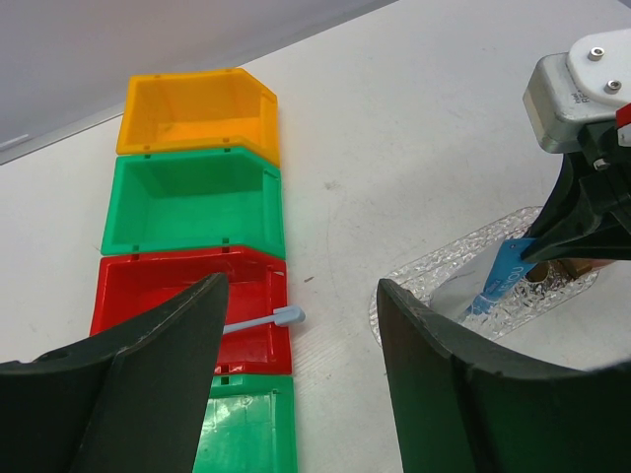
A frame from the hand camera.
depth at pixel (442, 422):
2.8 inches
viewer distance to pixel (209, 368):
5.0 inches
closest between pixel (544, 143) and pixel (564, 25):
Pixel (544, 143)
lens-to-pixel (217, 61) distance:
24.0 inches
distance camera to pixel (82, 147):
20.9 inches
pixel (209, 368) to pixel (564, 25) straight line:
30.6 inches
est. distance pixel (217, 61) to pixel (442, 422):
25.5 inches
